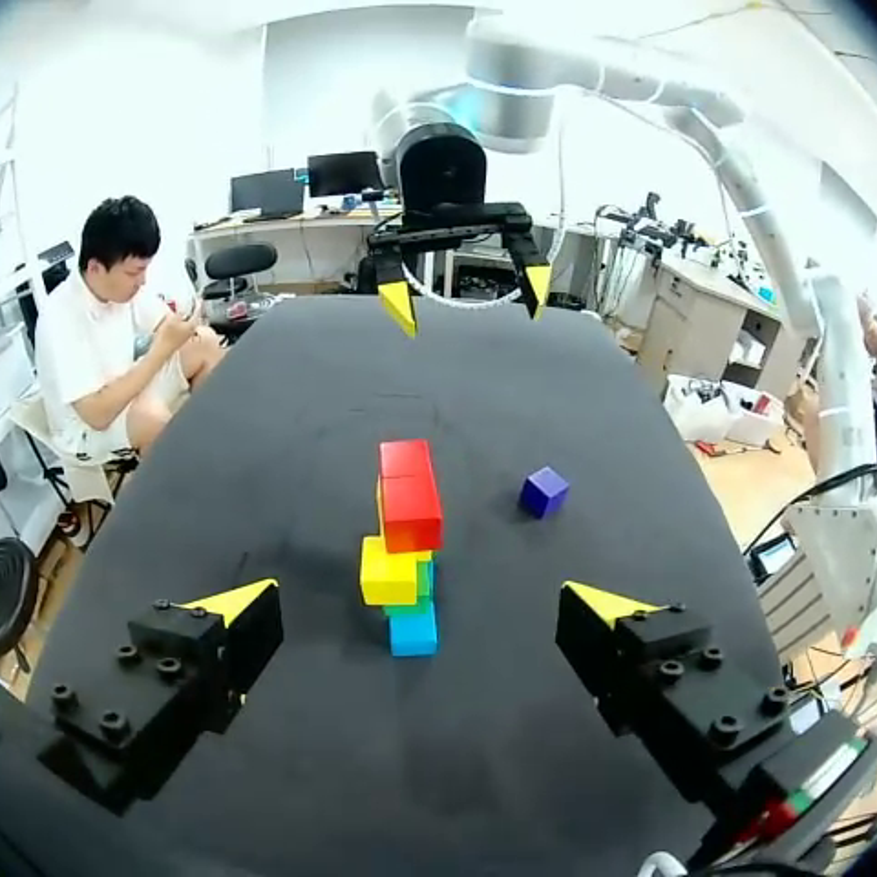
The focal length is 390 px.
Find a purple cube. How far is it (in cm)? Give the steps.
Pixel: (543, 492)
Edge pixels: (525, 509), (559, 475)
Span in the image = √((559 - 525)² + (509 - 475)²) = 48 px
Physical span ≈ 4.4 cm
Depth = focal length · physical span / span in the image = 390 · 4.4 / 48 = 35.8 cm
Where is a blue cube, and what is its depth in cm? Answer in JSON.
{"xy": [413, 631], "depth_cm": 23.1}
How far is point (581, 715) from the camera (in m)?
0.205
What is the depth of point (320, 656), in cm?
24.0
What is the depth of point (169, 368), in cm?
102.7
